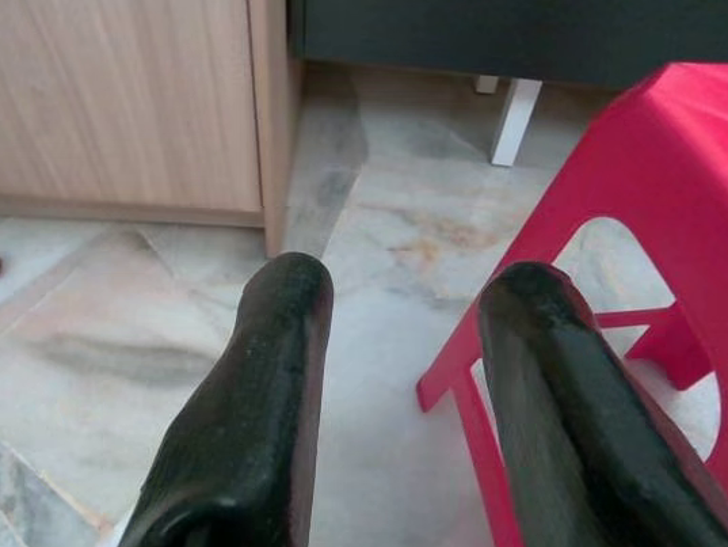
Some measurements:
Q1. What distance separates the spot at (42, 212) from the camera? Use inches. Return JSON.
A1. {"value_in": 30.1}

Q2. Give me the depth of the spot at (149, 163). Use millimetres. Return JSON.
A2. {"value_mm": 666}

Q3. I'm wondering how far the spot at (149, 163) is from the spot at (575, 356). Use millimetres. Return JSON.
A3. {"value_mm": 675}

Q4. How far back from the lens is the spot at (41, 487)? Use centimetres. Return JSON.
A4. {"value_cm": 56.9}

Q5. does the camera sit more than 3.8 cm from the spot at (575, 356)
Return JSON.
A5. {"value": true}

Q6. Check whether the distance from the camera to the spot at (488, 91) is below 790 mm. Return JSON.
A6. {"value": false}

